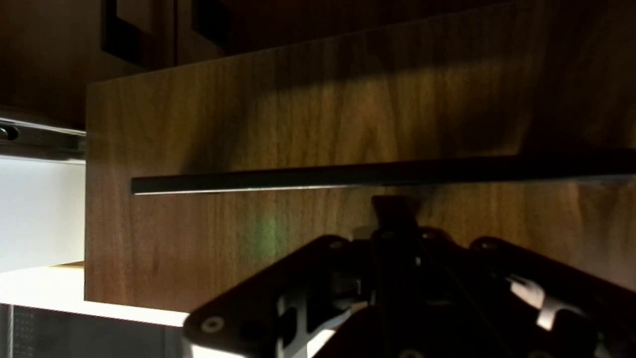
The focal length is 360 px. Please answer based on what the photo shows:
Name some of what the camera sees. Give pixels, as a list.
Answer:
- long black handle [249,182]

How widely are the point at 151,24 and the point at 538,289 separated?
39.0cm

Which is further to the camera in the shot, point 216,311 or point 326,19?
point 326,19

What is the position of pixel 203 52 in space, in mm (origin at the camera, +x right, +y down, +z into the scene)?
(-110, -121, 344)

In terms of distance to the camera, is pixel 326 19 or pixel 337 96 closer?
pixel 337 96

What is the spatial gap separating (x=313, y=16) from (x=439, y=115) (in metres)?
0.180

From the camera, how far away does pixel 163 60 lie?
359 mm

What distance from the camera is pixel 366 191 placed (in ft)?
0.615

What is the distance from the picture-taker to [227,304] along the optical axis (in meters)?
0.092

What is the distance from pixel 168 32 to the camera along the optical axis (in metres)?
0.355

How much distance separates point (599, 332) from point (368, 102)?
0.132 meters

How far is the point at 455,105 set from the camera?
6.83 inches

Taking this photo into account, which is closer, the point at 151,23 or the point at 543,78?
the point at 543,78

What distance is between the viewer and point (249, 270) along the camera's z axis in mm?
211

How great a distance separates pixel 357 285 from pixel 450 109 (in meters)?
0.099

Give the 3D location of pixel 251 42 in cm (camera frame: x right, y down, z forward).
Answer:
(-6.2, -12.4, 32.7)

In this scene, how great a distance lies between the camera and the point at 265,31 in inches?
12.67

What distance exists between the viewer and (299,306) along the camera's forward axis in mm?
103
